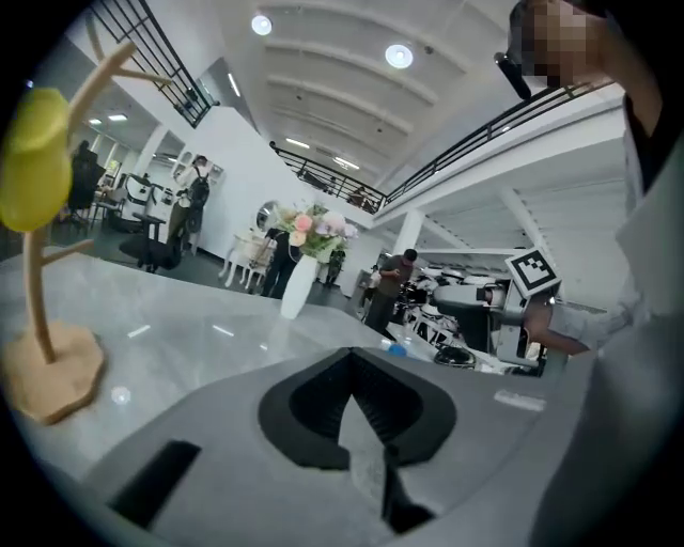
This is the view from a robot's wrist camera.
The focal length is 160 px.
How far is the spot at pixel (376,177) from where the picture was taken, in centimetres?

793.7 centimetres

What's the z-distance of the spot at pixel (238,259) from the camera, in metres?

2.207 metres

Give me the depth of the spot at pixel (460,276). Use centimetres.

156.4 centimetres

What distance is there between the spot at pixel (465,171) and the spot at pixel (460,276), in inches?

53.3 inches

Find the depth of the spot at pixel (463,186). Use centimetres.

161.3 centimetres

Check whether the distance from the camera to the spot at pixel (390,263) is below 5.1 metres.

Yep

